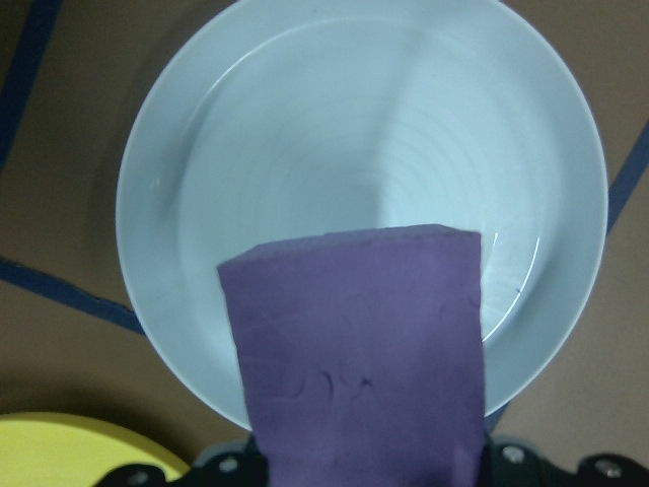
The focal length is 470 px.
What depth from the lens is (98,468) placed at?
0.229 meters

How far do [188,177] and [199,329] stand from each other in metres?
0.070

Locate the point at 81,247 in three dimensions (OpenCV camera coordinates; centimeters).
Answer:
(-11.4, 0.2, 21.6)

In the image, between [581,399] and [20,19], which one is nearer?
[20,19]

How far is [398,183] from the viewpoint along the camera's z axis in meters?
0.208

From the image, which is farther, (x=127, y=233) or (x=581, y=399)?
(x=581, y=399)

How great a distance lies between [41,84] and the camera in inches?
7.90

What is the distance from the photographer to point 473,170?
8.16 inches

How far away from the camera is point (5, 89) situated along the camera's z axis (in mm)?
201

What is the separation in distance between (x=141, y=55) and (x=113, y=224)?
75 mm

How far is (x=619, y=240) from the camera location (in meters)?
0.218

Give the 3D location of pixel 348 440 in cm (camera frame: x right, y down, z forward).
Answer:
(0.5, 5.1, 12.0)

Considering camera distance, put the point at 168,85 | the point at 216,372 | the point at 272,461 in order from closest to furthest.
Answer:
the point at 272,461 → the point at 168,85 → the point at 216,372

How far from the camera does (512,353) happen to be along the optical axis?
220 millimetres

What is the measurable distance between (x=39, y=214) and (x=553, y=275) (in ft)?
0.773

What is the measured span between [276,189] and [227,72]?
52 mm

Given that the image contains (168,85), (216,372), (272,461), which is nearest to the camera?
(272,461)

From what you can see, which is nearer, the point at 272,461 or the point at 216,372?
the point at 272,461

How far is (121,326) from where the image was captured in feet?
0.740

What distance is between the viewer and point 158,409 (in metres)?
0.235

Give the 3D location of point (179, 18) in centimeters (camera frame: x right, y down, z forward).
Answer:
(-6.2, -9.3, 19.5)

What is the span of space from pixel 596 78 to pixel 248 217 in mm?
163

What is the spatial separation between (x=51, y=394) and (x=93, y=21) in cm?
17.5
